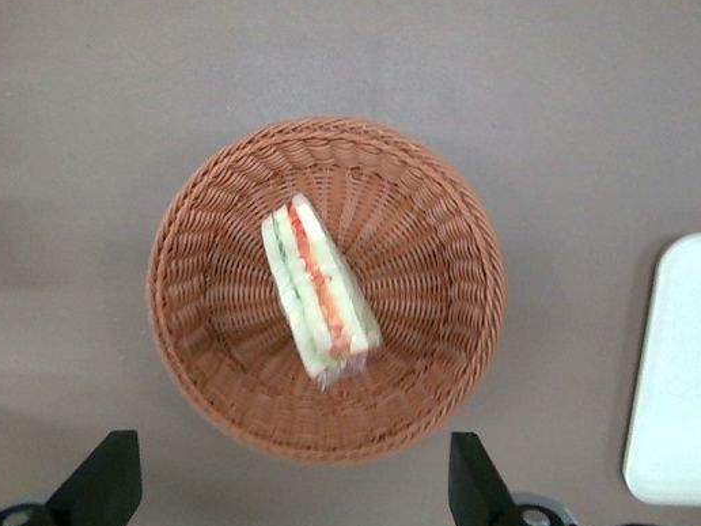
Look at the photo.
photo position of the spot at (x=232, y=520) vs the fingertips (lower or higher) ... lower
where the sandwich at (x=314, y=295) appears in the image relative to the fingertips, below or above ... above
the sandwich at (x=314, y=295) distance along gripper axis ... 9 in
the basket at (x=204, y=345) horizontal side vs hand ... left
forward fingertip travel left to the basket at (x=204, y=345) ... 12 in
